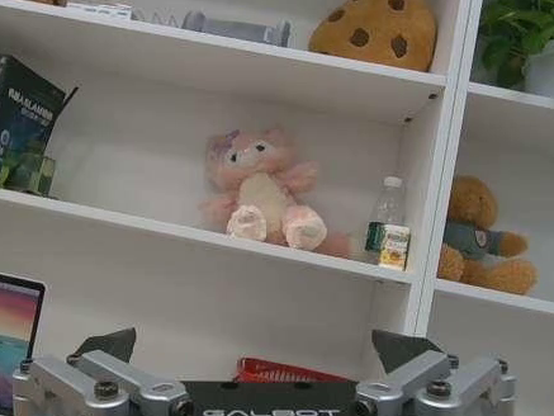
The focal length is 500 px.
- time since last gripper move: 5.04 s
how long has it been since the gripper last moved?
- 5.04 seconds
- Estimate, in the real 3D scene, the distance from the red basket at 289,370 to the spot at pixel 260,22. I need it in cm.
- Approx. 76.5 centimetres.
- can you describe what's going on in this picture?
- a gripper is pointed at a white shelving unit holding a mix of things. there's a pink stuffed animal in the middle, a brown teddy bear on the right, a round brown plush with dark spots up top and a small bottle nearby. part of a screen and something red show near the bottom, and there's a green plant in the top right.
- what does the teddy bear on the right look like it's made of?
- soft, fuzzy plush fabric
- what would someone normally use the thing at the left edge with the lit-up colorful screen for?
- it looks like a laptop, so it's normally used for things like working, browsing the web or watching videos.
